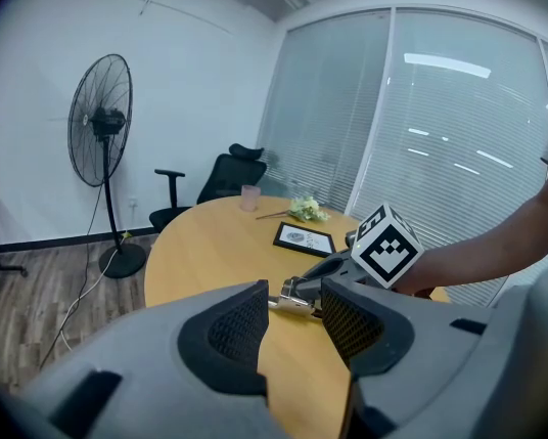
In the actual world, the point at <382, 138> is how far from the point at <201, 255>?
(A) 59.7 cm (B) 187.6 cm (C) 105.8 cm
C
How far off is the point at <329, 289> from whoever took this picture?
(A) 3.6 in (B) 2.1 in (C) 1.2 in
A
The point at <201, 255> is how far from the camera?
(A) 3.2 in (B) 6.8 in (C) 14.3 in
C
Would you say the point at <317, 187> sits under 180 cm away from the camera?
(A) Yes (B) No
A
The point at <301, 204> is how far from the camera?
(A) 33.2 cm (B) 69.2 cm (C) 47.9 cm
B
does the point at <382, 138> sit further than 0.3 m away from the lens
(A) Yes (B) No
A
